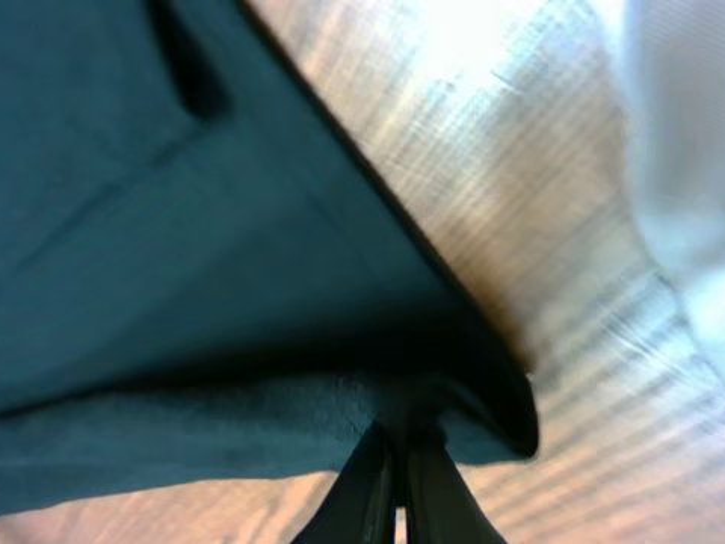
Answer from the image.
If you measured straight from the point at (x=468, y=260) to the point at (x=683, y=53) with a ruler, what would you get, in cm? ~6.5 cm
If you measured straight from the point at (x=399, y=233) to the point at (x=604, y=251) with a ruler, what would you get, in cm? ~5.1 cm
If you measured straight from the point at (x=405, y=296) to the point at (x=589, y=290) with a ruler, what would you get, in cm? ~4.9 cm
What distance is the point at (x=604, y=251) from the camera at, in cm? ~11.2 cm
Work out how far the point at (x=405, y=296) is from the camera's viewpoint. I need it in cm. ~13.9 cm
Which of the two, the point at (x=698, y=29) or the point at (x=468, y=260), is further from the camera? the point at (x=468, y=260)
